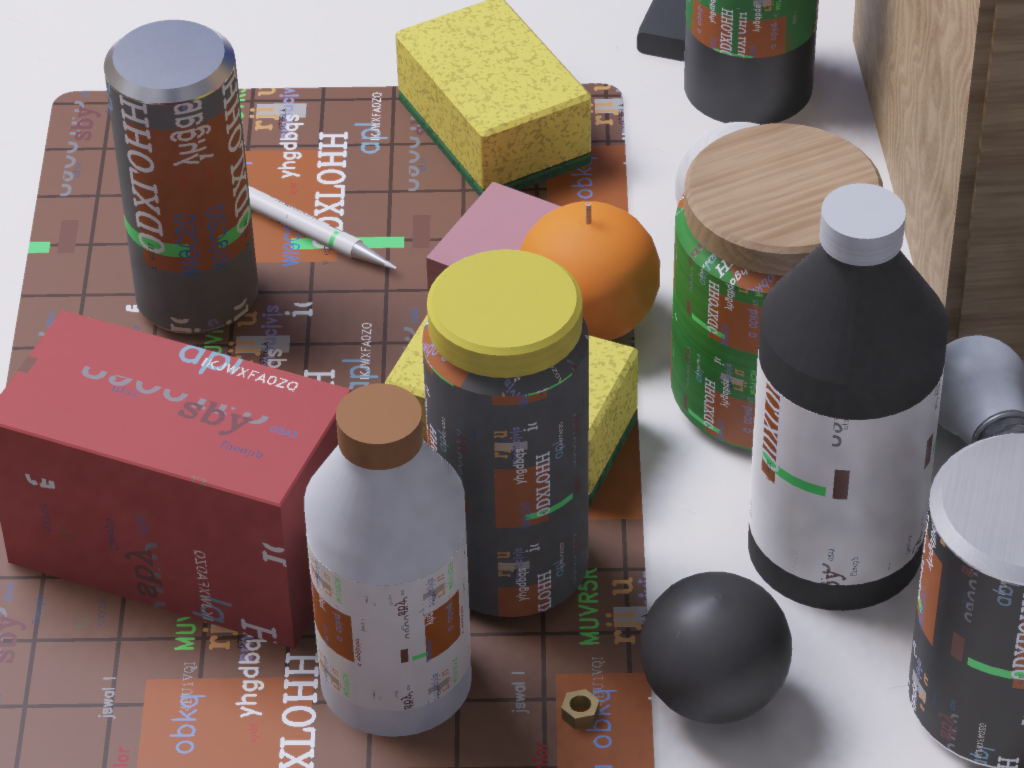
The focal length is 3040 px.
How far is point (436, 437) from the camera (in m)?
1.13
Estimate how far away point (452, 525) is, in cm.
108.2
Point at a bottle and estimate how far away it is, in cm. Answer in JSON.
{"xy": [388, 569], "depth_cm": 107.7}
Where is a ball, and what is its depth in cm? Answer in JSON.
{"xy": [715, 647], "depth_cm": 110.5}
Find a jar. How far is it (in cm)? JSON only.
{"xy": [513, 423], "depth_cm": 110.2}
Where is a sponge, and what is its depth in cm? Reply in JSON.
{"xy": [493, 97], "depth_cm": 134.8}
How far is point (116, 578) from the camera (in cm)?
118.6
